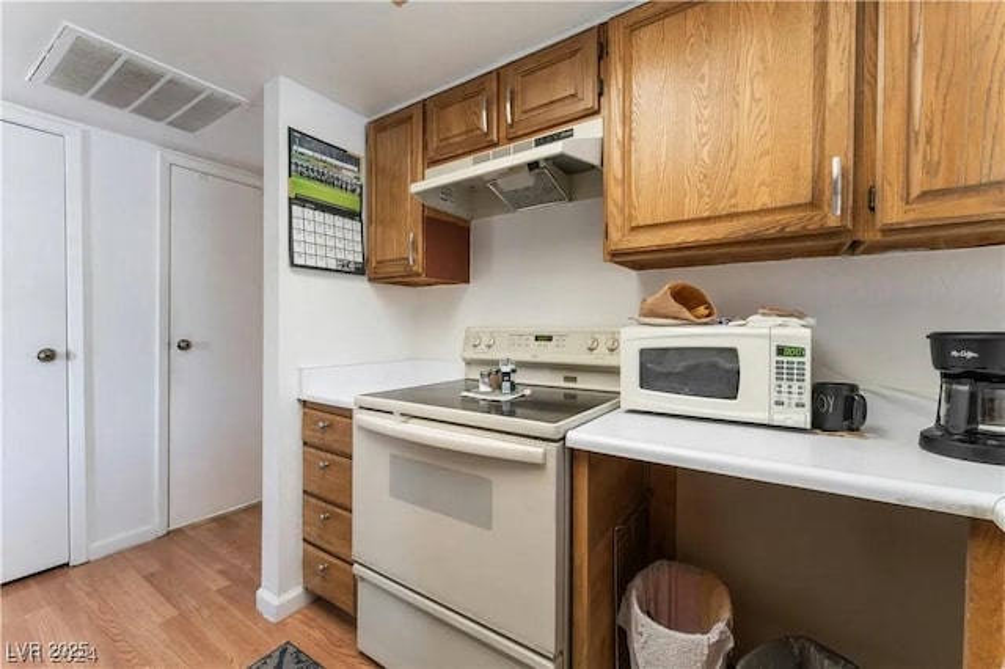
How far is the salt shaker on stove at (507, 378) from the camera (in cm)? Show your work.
Edges: (507, 358), (507, 394)
Physical size ≈ 12.8 cm
Apparent size = 394 - 358 = 36 px
Focal length ≈ 430 px
Distance from the camera = focal length · physical size / apparent size = 430 · 12.8 / 36 = 152.9 cm
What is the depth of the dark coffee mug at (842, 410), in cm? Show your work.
Edges: (811, 406), (867, 407)
Physical size ≈ 13.1 cm
Apparent size = √((867 - 811)² + (407 - 406)²) = 56 px
Distance from the camera = focal length · physical size / apparent size = 430 · 13.1 / 56 = 100.6 cm
